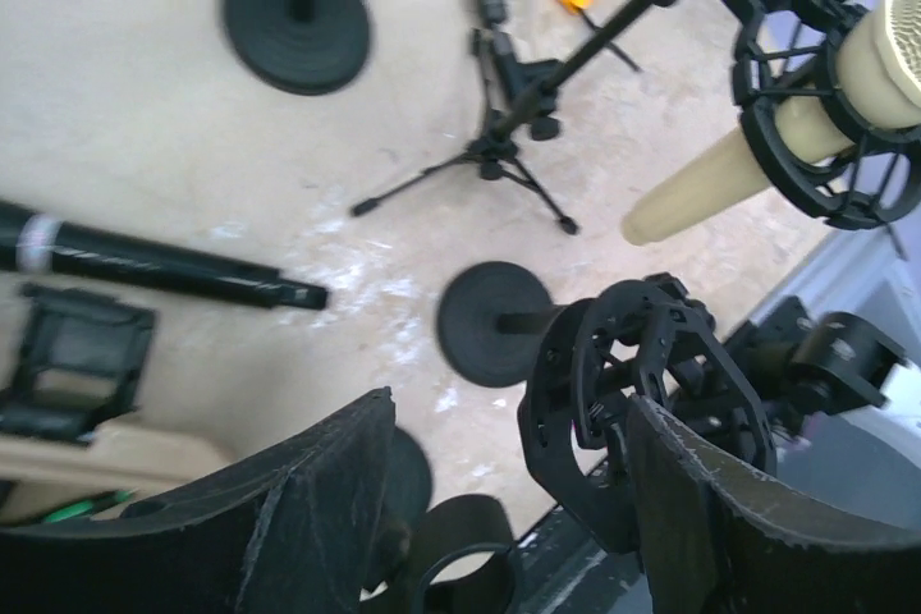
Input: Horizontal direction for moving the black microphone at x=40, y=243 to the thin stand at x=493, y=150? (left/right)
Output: right
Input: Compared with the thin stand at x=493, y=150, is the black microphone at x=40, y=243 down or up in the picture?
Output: down
